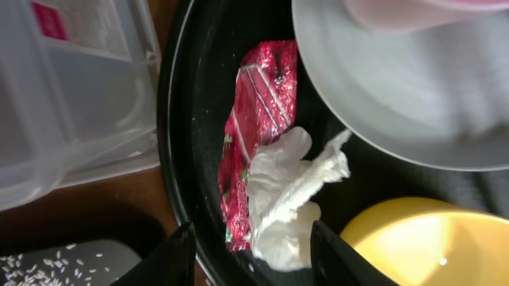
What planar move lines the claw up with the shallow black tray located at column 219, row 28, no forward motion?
22 mm left and 66 mm up to line up with the shallow black tray.
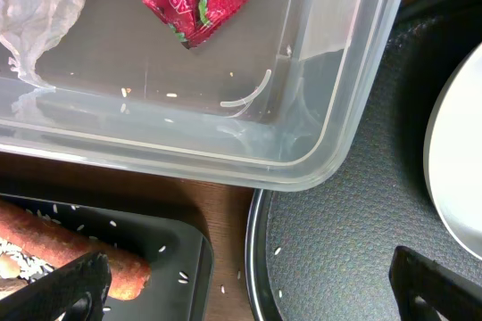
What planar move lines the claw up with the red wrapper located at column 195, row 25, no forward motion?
32 mm left and 69 mm up to line up with the red wrapper located at column 195, row 25.
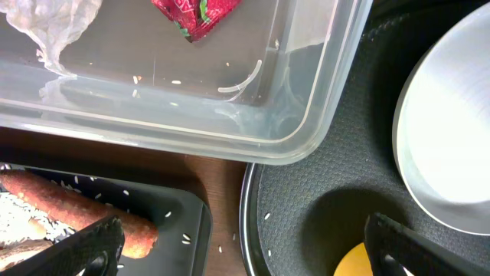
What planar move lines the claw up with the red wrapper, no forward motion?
33 mm left and 73 mm up to line up with the red wrapper.
